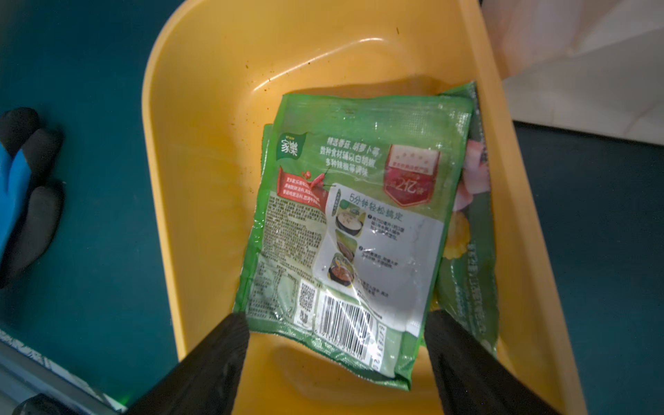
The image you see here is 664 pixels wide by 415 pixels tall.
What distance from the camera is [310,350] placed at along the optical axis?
164 mm

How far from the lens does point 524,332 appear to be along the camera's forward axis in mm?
90

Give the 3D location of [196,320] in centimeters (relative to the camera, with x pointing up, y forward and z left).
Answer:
(-6.2, 12.7, 7.4)

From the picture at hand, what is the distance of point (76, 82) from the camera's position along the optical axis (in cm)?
25.6

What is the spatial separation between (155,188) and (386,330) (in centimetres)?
14.1

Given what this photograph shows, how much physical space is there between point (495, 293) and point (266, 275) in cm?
12.4

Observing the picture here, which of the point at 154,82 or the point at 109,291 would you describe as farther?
the point at 109,291

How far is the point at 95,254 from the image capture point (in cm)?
24.3

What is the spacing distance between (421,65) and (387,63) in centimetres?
2.2

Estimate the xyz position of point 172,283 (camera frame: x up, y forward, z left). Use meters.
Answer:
(-0.041, 0.122, 0.083)

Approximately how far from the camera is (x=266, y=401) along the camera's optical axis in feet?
0.465

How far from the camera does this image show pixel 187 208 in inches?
5.40

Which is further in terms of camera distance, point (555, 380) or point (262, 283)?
point (262, 283)

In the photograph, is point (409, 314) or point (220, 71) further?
point (220, 71)

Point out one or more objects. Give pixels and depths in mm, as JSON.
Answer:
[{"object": "top packet", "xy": [359, 230], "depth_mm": 123}, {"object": "yellow tray", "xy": [201, 107], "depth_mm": 156}]

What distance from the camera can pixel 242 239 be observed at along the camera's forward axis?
17.0 cm

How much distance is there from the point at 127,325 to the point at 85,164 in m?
0.165

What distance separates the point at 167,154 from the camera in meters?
0.133
